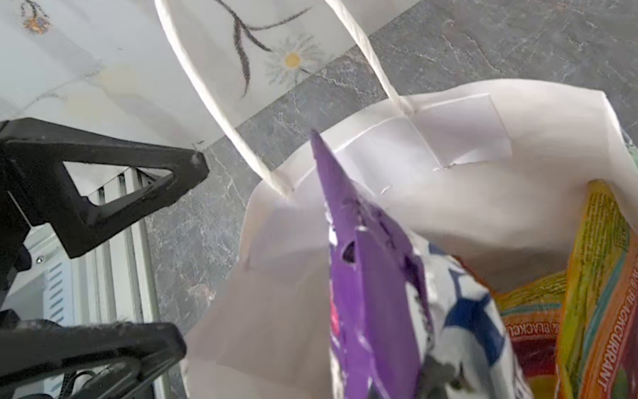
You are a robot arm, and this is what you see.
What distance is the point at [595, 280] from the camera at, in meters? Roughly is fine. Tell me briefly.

The point at [595, 280] is at a depth of 0.20 m.

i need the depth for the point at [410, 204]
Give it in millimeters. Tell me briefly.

The distance between the lens and the point at [410, 204] is 249 mm.

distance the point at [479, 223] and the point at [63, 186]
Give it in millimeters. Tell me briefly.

The straight-line distance between the point at [479, 223] and the point at [63, 186] is 208 mm.

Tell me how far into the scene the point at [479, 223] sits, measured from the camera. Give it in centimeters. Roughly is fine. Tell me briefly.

From the lens, the point at [479, 223] is about 27 cm away.

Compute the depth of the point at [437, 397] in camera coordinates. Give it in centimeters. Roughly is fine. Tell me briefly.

The distance between the lens and the point at [437, 397] is 9 cm.

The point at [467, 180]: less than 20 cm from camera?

no

